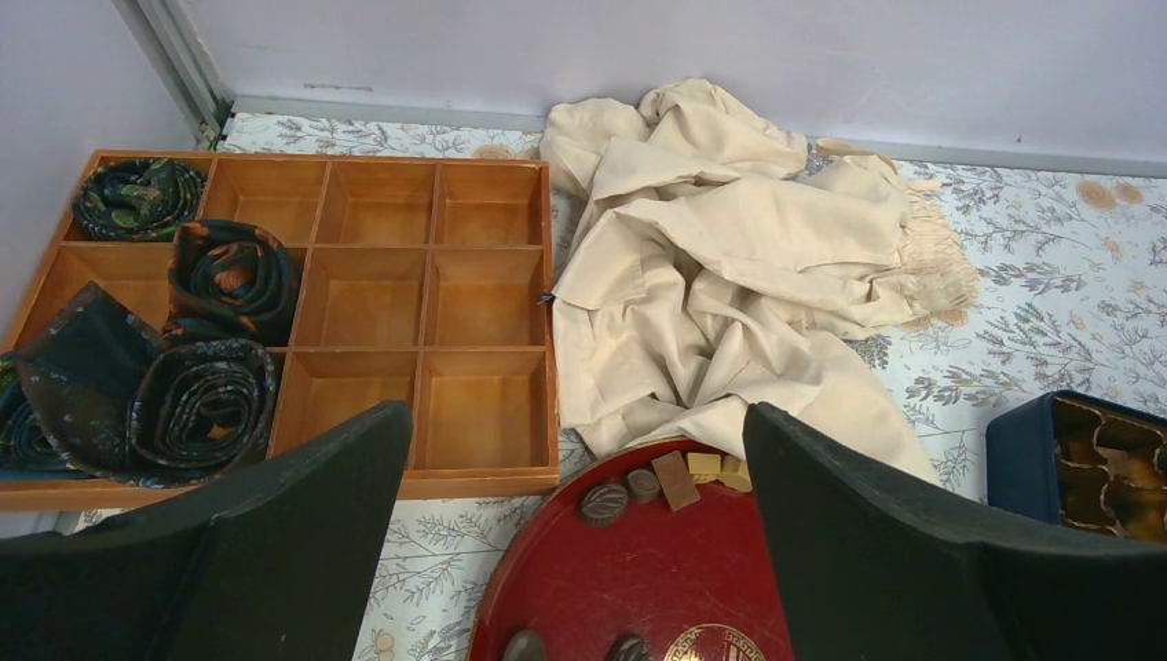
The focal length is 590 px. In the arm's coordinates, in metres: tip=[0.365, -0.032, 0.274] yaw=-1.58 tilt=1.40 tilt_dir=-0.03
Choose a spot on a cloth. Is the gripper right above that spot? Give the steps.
Cloth: at (139, 193)
Spot straight below the gripper: (541, 572)
Error right in the picture ≈ -0.280 m
Error up in the picture ≈ 0.220 m
Picture right, in the arm's axes = (cos(yaw), sin(yaw)) = (cos(-1.58), sin(-1.58)) = (-0.009, -1.000)
Picture up, in the arm's axes = (-sin(yaw), cos(yaw)) = (1.000, -0.009)
Move = error right * picture right + error up * picture up = -0.280 * (-0.009, -1.000) + 0.220 * (1.000, -0.009) = (0.223, 0.278) m
Target = tip + move = (0.365, -0.032) + (0.223, 0.278) = (0.588, 0.246) m
Distance to move = sqrt(0.223^2 + 0.278^2) = 0.356 m
Lined up (within 0.02 m)? 0.356 >= 0.02, so no
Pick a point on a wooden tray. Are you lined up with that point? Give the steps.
Wooden tray: at (375, 329)
Spot straight below the gripper: (541, 572)
Error right in the picture ≈ -0.131 m
Error up in the picture ≈ 0.167 m
Picture right, in the arm's axes = (cos(yaw), sin(yaw)) = (cos(-1.58), sin(-1.58)) = (-0.009, -1.000)
Picture up, in the arm's axes = (-sin(yaw), cos(yaw)) = (1.000, -0.009)
Move = error right * picture right + error up * picture up = -0.131 * (-0.009, -1.000) + 0.167 * (1.000, -0.009) = (0.168, 0.129) m
Target = tip + move = (0.365, -0.032) + (0.168, 0.129) = (0.533, 0.097) m
Distance to move = sqrt(0.168^2 + 0.129^2) = 0.212 m
Lined up (within 0.02 m)? 0.212 >= 0.02, so no
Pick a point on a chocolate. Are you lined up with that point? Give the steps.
Chocolate: at (606, 501)
Spot straight below the gripper: (541, 572)
Error right in the picture ≈ 0.040 m
Error up in the picture ≈ 0.042 m
Picture right, in the arm's axes = (cos(yaw), sin(yaw)) = (cos(-1.58), sin(-1.58)) = (-0.009, -1.000)
Picture up, in the arm's axes = (-sin(yaw), cos(yaw)) = (1.000, -0.009)
Move = error right * picture right + error up * picture up = 0.040 * (-0.009, -1.000) + 0.042 * (1.000, -0.009) = (0.042, -0.040) m
Target = tip + move = (0.365, -0.032) + (0.042, -0.040) = (0.407, -0.072) m
Distance to move = sqrt(0.042^2 + (-0.040)^2) = 0.058 m
Lined up (within 0.02 m)? 0.058 >= 0.02, so no
